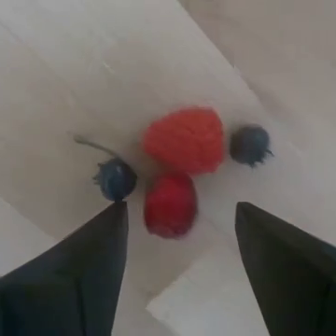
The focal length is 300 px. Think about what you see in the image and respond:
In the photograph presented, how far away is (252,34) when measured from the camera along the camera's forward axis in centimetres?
10.8

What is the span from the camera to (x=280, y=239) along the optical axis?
0.074 metres

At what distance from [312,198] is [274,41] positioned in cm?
6.5

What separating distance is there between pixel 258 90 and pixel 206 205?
0.049 metres

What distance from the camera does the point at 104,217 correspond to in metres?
0.087

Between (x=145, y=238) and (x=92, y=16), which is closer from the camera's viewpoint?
(x=92, y=16)

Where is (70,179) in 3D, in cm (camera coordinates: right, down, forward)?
(-3.6, 0.4, 11.2)

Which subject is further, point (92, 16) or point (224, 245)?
point (224, 245)

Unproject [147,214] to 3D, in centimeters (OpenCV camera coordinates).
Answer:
(-0.7, 1.6, 10.4)

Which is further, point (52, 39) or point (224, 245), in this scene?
point (224, 245)

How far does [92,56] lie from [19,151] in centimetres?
4.2

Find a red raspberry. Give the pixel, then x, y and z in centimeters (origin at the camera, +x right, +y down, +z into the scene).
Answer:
(185, 139), at (0.5, -0.9, 9.8)

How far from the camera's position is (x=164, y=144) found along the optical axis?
10.1 centimetres

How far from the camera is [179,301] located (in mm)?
133

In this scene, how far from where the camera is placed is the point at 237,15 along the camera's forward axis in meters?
0.105

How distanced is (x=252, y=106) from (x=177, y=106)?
0.094ft

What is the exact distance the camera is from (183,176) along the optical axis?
109mm

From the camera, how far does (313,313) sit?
0.062 m
